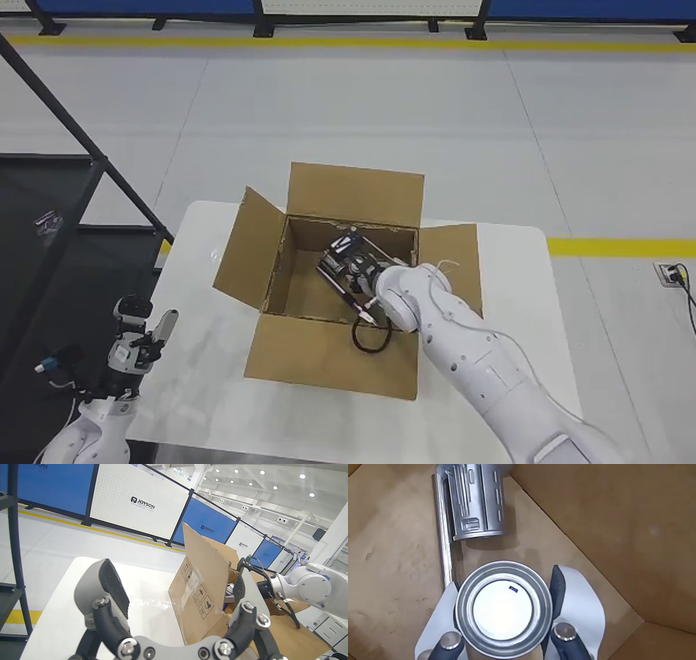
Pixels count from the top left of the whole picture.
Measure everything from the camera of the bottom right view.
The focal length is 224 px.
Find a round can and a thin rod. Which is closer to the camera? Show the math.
Round can: at (503, 612), depth ~ 9.2 cm
Thin rod: at (443, 524), depth ~ 17.4 cm
Compare the depths: 9.2 < 17.4
Closer: round can
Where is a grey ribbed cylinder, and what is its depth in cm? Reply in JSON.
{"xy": [478, 495], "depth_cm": 15.3}
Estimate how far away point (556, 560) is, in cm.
20.8
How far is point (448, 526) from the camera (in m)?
0.17
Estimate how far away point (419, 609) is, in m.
0.20
